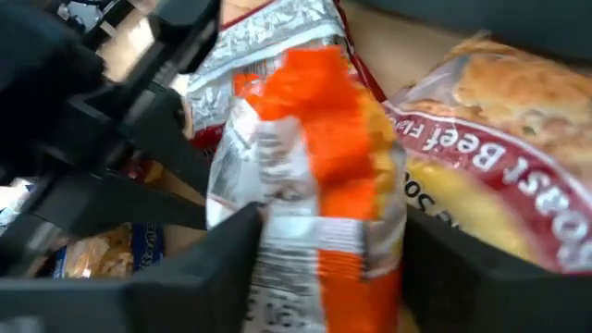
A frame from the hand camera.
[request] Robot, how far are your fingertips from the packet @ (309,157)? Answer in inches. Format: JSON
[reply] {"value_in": 1.4}
